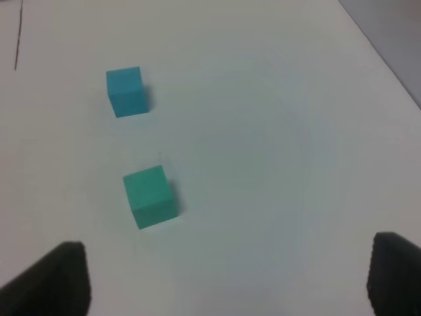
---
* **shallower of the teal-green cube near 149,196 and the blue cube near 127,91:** The teal-green cube
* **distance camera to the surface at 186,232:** 370 millimetres
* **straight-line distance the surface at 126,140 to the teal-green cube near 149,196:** 114 millimetres
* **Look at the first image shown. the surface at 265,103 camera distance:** 473 millimetres
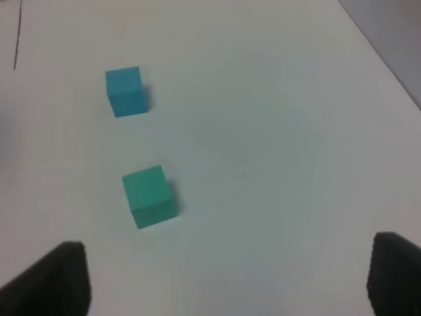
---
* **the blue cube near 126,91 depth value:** 432 millimetres
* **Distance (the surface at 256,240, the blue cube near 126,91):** 209 millimetres
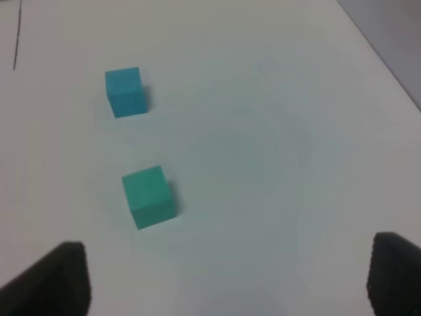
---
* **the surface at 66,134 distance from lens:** 447 millimetres
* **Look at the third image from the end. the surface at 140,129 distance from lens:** 451 millimetres
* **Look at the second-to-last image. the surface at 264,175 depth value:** 409 millimetres
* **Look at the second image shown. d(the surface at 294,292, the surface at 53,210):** 235 millimetres
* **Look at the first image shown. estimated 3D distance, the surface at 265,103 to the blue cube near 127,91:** 160 millimetres
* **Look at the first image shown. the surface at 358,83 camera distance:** 492 millimetres
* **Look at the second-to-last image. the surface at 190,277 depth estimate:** 344 millimetres
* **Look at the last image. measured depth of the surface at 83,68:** 516 millimetres
